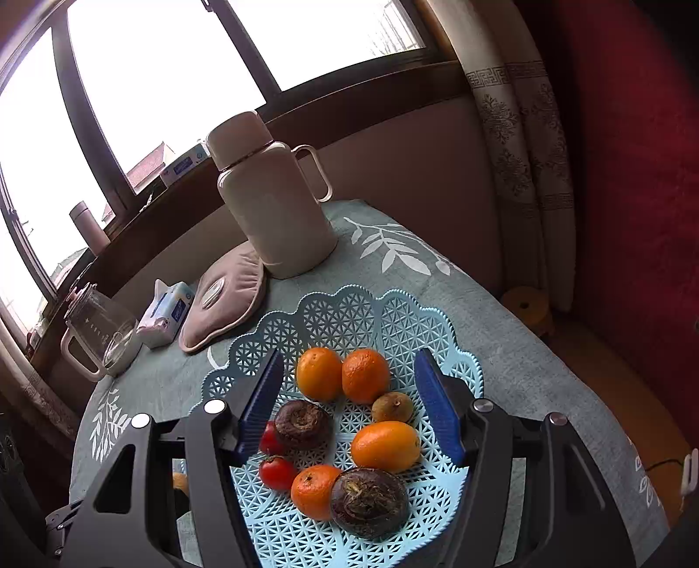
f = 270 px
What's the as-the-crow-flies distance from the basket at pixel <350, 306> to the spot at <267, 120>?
61.5cm
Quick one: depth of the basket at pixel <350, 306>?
22.3cm
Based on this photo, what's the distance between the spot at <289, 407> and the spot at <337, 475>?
6.6cm
